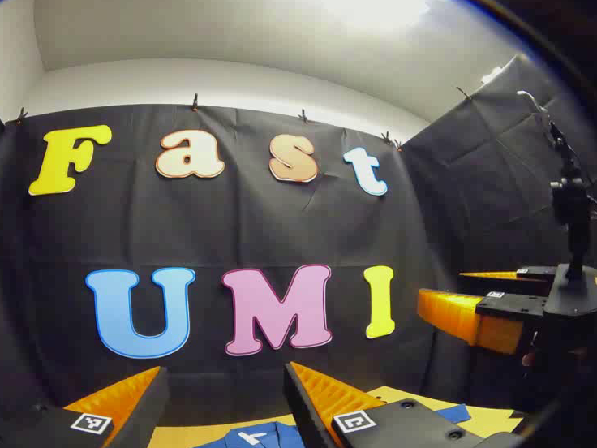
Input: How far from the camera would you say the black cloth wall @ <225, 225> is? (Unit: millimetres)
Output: The black cloth wall @ <225, 225> sits about 769 millimetres away.
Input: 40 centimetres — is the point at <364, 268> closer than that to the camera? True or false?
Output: False.
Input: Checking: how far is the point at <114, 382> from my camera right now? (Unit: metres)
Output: Estimated at 0.48 metres.
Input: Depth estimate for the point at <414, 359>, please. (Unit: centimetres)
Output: 92 centimetres, roughly.
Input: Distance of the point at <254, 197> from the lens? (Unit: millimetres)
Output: Close to 828 millimetres.
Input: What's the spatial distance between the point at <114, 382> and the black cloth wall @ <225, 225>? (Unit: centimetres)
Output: Close to 67 centimetres.
